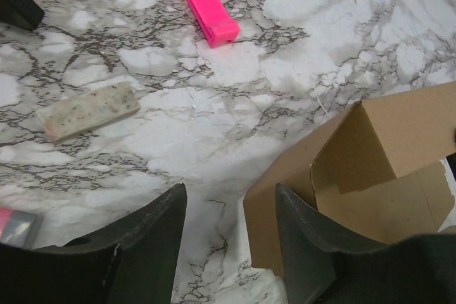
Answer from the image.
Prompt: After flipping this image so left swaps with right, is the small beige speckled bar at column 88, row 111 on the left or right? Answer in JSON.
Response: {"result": "right"}

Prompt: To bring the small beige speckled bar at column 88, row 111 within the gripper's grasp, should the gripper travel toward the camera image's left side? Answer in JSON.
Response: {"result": "yes"}

